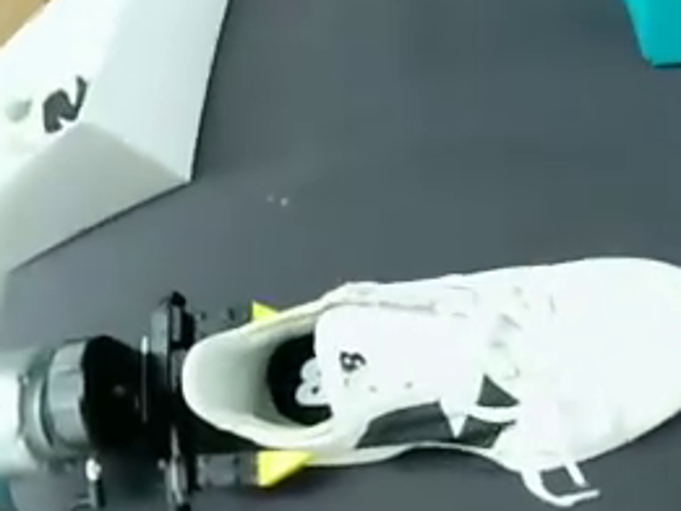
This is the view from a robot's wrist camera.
In this picture, how far from the camera is pixel (504, 457)?

27.1 cm

Of the two, the sneaker at (489, 363) and pixel (186, 452), which one is farther back?

pixel (186, 452)

Estimate how far from the lens pixel (666, 423) is.

25.9 cm

Estimate the camera's range to pixel (191, 241).

49.4 cm

Pixel (74, 32) closer than pixel (136, 134)?

no

Is pixel (530, 220) out past 20 cm from the camera?

yes

